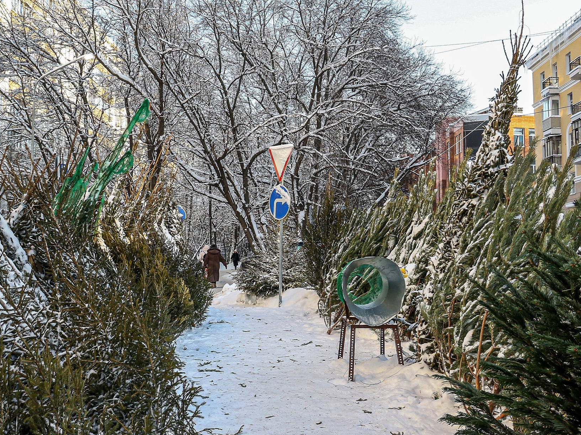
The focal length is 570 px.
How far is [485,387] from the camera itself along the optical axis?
4.34m

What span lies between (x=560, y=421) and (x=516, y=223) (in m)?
2.97

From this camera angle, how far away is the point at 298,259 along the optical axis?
13.6 meters

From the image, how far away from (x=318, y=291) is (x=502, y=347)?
6269 millimetres

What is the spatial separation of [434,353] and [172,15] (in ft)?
45.4

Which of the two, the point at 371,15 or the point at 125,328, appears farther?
the point at 371,15

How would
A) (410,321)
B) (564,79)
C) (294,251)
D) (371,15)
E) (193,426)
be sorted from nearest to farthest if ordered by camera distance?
(193,426), (410,321), (294,251), (371,15), (564,79)

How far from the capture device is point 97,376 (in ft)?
8.44

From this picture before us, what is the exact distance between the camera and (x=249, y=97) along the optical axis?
20.2 meters

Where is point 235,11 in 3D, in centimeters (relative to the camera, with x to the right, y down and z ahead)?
(-155, -581, 1656)

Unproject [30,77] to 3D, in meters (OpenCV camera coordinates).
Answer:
(-6.77, -3.63, 15.11)

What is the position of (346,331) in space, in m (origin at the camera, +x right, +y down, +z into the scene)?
(0.77, 1.57, 7.80)

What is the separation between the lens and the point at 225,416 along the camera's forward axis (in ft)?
13.9

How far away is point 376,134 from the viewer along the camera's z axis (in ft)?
70.8

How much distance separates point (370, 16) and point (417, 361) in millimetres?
15247

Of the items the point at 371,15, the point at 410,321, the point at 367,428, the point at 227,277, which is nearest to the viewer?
the point at 367,428

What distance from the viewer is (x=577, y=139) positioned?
118 ft

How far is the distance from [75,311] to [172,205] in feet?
27.2

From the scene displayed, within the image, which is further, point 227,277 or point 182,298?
point 227,277

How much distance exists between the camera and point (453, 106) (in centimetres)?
2153

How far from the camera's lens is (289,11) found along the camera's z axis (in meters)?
18.6

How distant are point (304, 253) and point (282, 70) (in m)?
9.23

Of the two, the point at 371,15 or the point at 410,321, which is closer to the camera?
the point at 410,321
